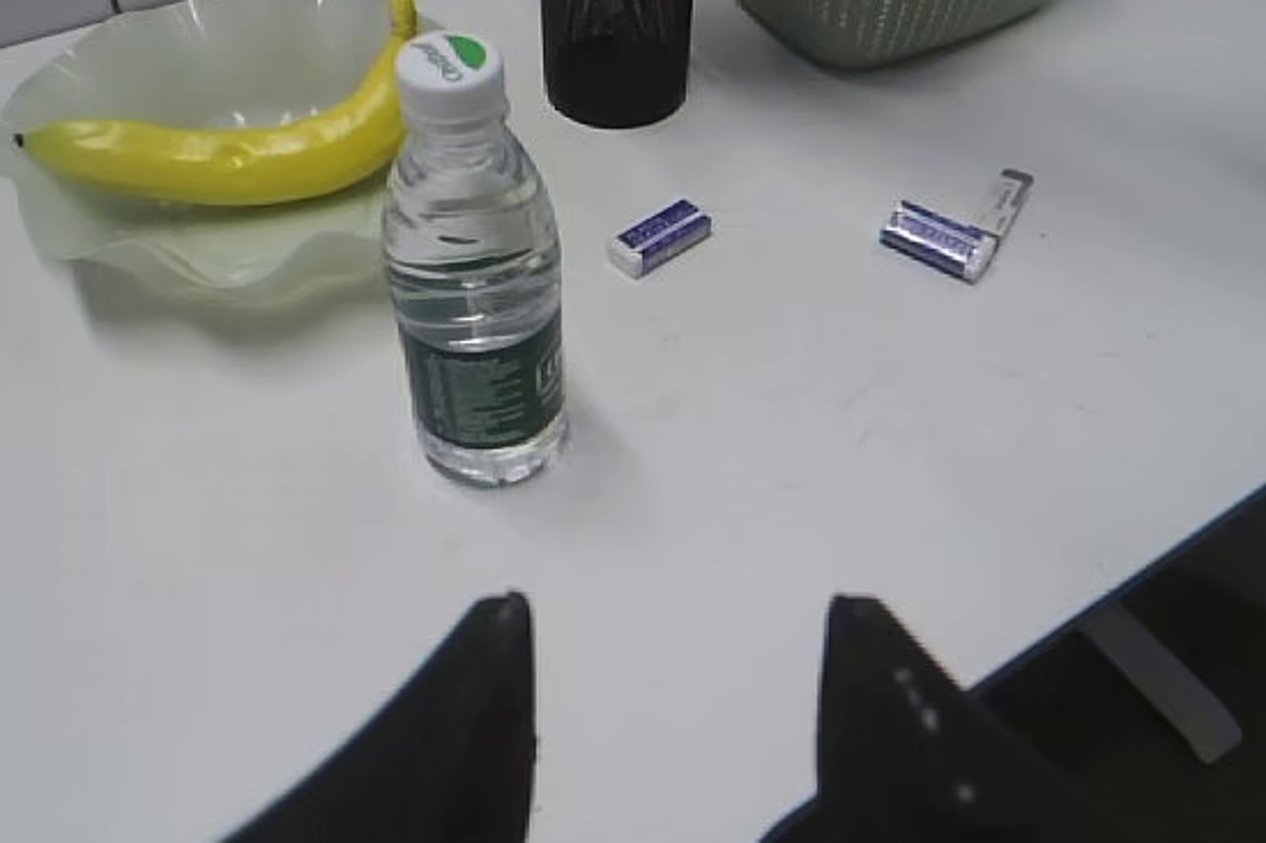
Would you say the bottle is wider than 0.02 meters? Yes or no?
Yes.

